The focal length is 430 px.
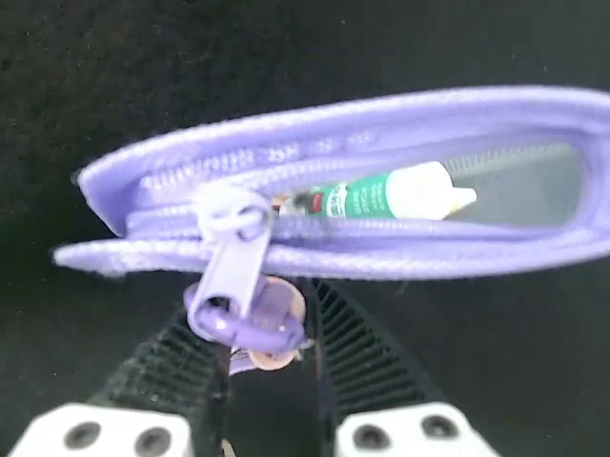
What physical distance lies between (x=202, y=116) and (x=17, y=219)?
0.415 ft

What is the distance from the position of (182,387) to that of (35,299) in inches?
8.53

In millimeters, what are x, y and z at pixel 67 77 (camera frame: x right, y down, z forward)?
(-142, -90, 266)

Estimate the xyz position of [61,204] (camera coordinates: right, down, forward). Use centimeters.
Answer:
(-14.4, -1.2, 26.4)

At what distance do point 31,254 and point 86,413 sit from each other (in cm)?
22.1

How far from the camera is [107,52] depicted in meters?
0.270

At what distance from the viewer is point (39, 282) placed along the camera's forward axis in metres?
0.260

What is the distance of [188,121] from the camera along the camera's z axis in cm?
27.7

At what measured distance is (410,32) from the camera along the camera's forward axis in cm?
30.6

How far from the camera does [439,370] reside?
304 millimetres

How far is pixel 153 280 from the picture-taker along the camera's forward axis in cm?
27.2

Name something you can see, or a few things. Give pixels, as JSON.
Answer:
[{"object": "glue stick", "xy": [382, 194]}]

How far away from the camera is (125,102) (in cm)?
27.1

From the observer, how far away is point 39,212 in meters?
0.261
